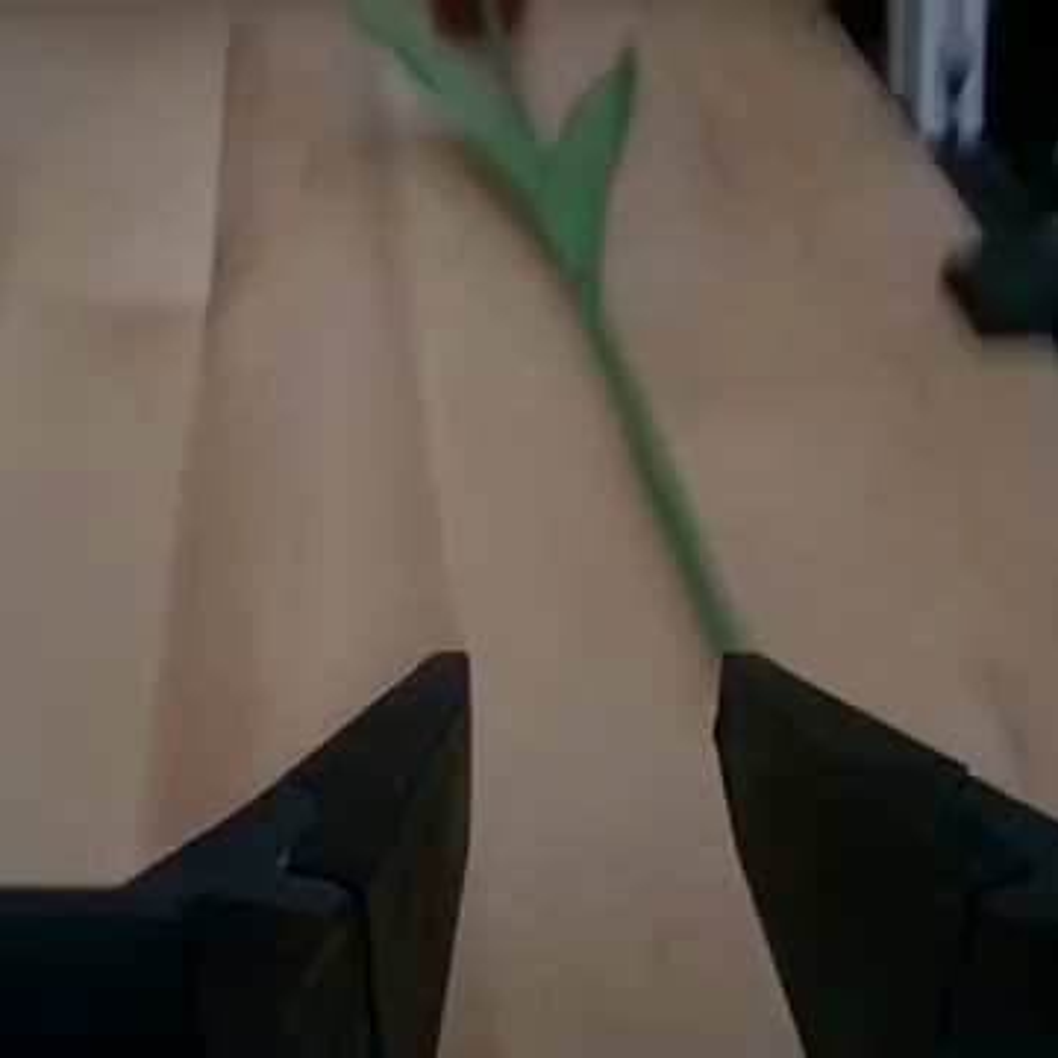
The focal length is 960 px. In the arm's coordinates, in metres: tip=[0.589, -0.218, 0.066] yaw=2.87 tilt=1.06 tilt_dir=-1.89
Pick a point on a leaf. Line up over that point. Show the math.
Leaf: pixel (580, 166)
Going straight down, the gripper lands at: (565, 858)
Error right in the picture ≈ 0.008 m
Error up in the picture ≈ 0.175 m
Picture right, in the arm's axes = (cos(yaw), sin(yaw)) = (cos(2.87), sin(2.87)) = (-0.963, 0.268)
Picture up, in the arm's axes = (-sin(yaw), cos(yaw)) = (-0.268, -0.963)
Move = error right × picture right + error up × picture up = 0.008 × (-0.963, 0.268) + 0.175 × (-0.268, -0.963) = (-0.055, -0.166) m
Goal = tip + move = (0.589, -0.218) + (-0.055, -0.166) = (0.534, -0.384) m
Distance to move = √((-0.055)² + (-0.166)²) = 0.175 m
Already lined up (within 0.02 m)? 0.175 ≥ 0.02, so no
